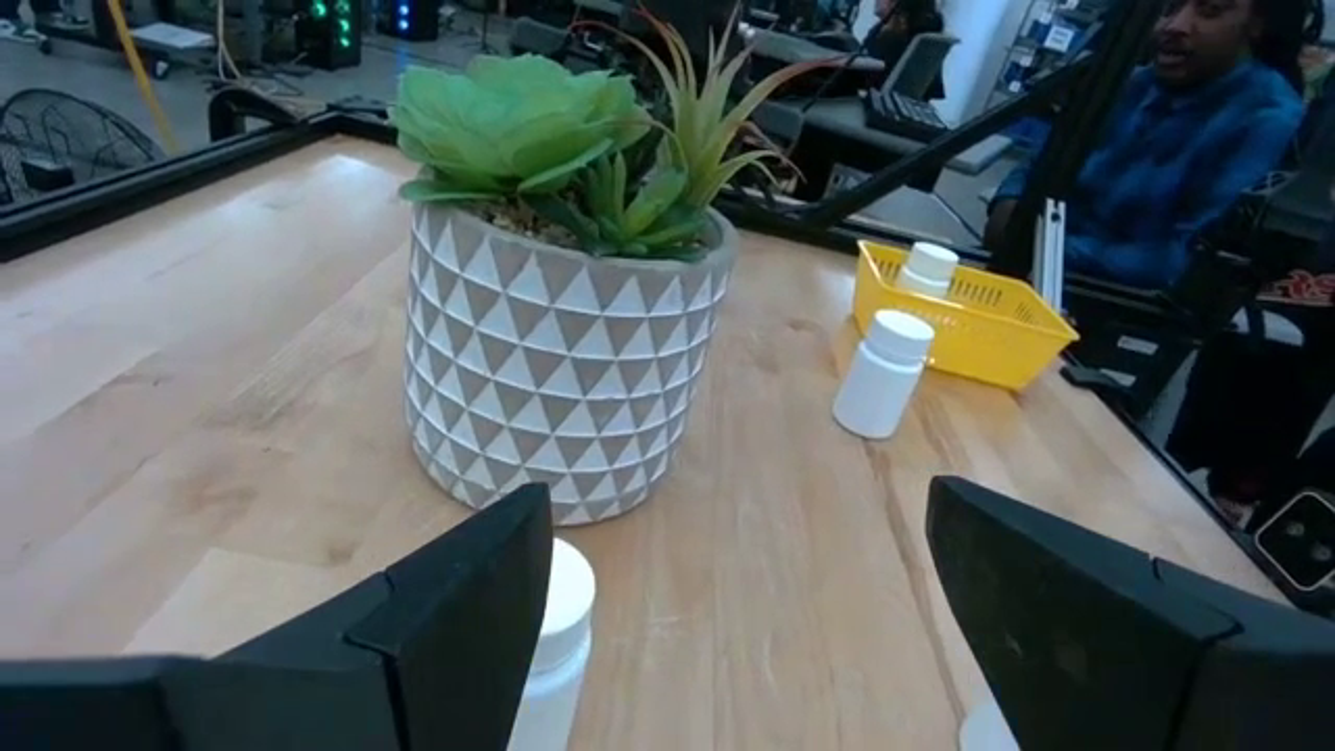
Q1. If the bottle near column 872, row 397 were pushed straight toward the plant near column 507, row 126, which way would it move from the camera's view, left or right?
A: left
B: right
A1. A: left

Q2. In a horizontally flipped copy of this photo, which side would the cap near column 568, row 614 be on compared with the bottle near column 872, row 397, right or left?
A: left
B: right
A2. B: right

